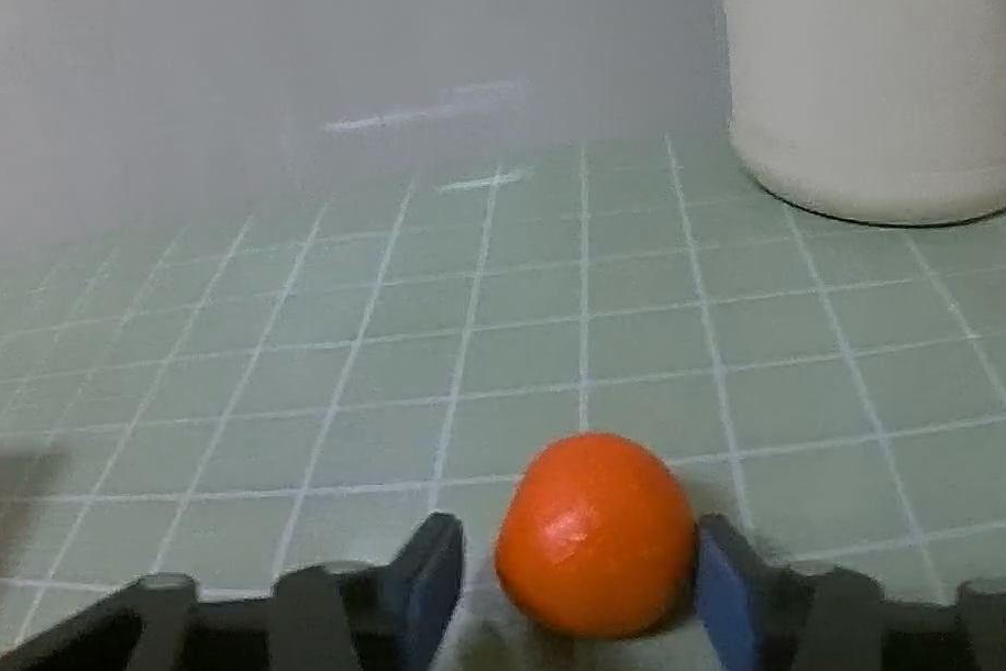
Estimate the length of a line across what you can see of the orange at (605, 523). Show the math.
Real size ≈ 3.7 cm
Opposite edges: (558, 630), (640, 445)
Size in pixels = √((640 − 558)² + (630 − 445)²) = 202 px
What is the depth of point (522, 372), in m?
0.232
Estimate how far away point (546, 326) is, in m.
0.249
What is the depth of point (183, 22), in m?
0.361
